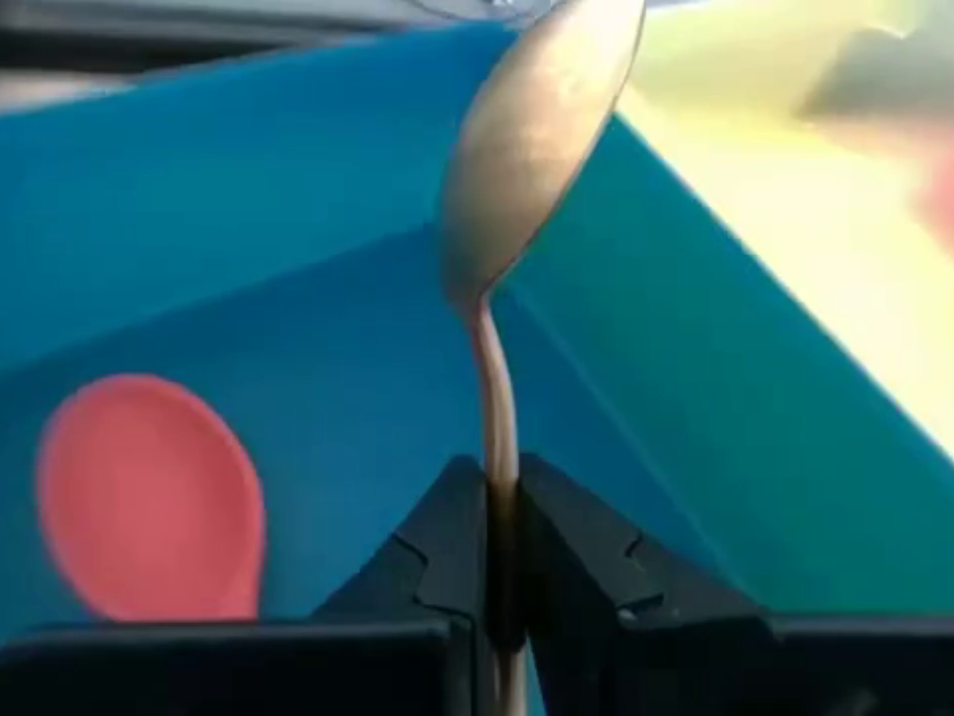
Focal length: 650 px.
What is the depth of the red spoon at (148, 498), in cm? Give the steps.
True size ≈ 4.8 cm
Edge pixels: (38, 498), (261, 498)
Size in pixels = 261 − 38 = 223 px
Distance = focal length × true size / size in pixels = 650 × 4.8 / 223 = 14.0 cm
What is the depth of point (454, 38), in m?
0.17
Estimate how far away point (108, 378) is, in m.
0.17
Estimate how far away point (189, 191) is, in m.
0.17
